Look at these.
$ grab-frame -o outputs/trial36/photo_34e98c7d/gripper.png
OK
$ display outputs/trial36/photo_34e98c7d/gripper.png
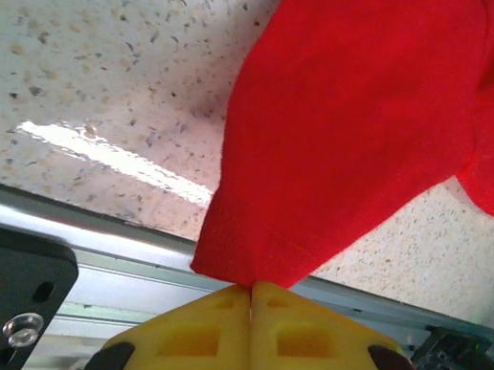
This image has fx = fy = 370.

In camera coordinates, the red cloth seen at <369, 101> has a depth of 194 millimeters.
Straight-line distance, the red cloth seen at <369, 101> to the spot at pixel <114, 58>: 129 millimeters.
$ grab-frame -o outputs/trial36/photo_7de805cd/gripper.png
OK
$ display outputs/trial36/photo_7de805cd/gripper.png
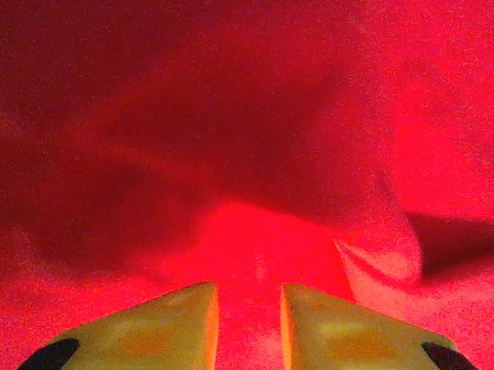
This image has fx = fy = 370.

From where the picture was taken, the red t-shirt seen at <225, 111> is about 108 millimeters away.
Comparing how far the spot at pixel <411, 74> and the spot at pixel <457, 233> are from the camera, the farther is the spot at pixel <457, 233>.
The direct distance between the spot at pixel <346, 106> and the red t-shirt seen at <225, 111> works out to 43 millimeters.
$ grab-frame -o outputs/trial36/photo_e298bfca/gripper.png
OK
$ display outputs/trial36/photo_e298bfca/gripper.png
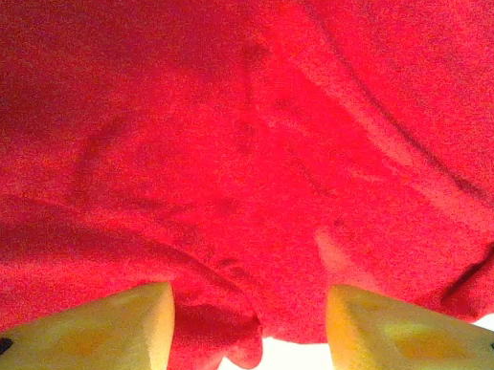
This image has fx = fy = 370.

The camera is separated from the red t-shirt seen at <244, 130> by 159 millimeters.
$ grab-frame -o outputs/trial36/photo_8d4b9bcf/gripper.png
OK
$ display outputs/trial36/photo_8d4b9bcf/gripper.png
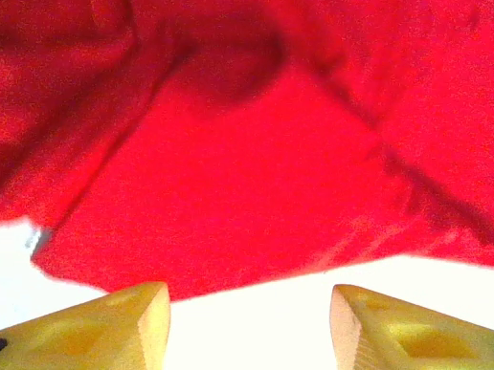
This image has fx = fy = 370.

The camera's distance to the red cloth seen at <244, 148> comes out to 161 millimeters.
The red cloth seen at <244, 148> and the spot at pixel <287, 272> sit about 71 millimeters from each other.
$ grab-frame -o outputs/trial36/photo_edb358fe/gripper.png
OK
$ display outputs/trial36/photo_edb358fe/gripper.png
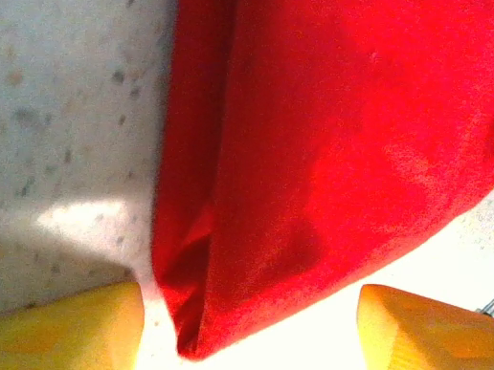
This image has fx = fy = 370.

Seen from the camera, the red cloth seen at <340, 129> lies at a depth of 102 millimeters.
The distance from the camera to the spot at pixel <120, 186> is 78 millimeters.
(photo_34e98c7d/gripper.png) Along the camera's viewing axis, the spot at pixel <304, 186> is 201 millimeters out.
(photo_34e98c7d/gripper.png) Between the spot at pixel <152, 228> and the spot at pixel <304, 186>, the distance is 81 millimeters.
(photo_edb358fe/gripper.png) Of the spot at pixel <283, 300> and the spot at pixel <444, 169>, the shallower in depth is the spot at pixel <283, 300>.
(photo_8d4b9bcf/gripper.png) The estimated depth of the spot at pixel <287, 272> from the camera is 192 millimeters.
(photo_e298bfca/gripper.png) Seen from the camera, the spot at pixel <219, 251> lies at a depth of 175 millimeters.
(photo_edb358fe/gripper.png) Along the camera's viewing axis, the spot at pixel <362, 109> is 105 millimeters out.
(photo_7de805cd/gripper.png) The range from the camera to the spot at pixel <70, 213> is 103 millimeters.
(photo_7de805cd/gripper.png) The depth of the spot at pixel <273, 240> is 134 millimeters.
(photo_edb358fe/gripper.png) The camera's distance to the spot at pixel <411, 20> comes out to 102 millimeters.
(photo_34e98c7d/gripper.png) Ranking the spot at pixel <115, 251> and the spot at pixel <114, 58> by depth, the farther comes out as the spot at pixel <115, 251>.
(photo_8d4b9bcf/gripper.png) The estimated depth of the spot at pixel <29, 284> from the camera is 163 millimeters.
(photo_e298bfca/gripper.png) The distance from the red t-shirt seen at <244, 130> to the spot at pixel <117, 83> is 55 millimeters.
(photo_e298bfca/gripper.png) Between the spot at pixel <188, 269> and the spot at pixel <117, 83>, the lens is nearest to the spot at pixel <117, 83>.
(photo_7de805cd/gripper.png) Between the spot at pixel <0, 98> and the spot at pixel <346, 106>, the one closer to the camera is the spot at pixel <0, 98>.
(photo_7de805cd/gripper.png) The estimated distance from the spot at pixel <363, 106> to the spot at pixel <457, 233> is 91 millimeters.
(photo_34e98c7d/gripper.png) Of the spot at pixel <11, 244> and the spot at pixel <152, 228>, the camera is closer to the spot at pixel <11, 244>.
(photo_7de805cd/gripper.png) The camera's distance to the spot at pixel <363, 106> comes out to 127 millimeters.
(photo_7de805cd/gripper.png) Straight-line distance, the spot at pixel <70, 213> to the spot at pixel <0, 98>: 34 millimeters.
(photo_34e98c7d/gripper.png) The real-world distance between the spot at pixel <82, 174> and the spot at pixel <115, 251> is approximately 42 millimeters.
